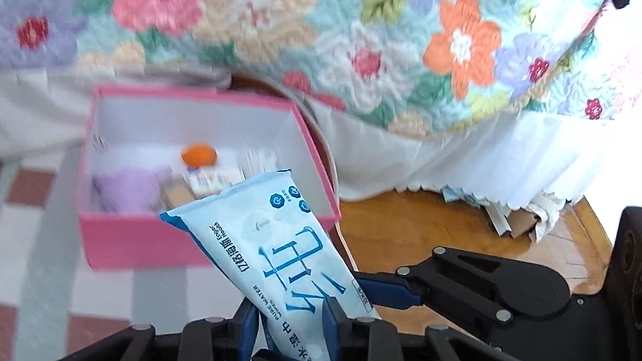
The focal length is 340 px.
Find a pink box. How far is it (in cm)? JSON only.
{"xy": [106, 238], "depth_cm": 29.7}
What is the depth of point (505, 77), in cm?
41.7
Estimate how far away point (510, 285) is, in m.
0.140
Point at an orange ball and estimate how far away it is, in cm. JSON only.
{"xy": [198, 155], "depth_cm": 46.2}
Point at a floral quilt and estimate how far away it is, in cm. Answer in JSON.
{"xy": [331, 31], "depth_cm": 37.7}
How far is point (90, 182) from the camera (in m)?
0.349
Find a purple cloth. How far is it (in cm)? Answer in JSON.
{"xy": [124, 191], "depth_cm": 37.4}
